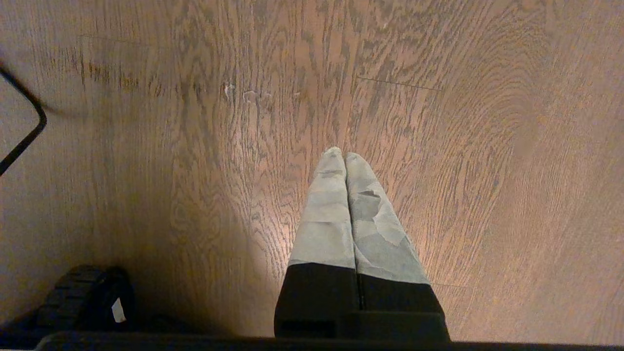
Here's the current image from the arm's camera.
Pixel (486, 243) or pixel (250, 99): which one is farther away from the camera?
Pixel (486, 243)
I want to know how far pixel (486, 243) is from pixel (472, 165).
6.2 in
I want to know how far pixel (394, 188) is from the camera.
20.7 in
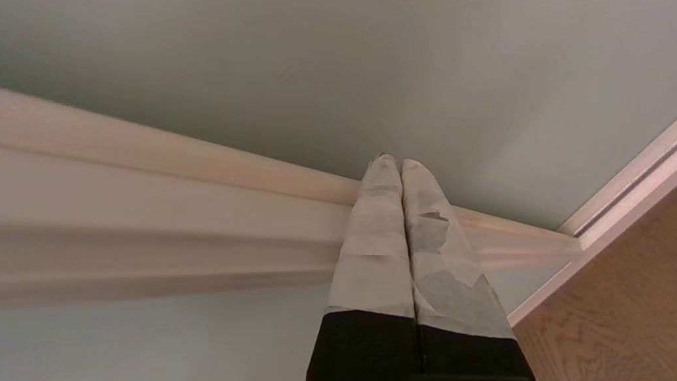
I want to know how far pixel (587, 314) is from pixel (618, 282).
2.7 in
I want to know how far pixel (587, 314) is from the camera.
25.2 in
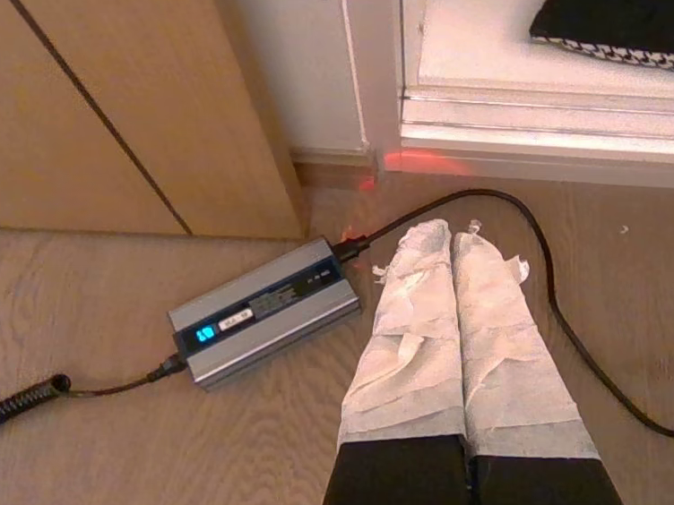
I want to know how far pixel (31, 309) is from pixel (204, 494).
14.8 in
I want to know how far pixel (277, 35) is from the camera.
25.6 in
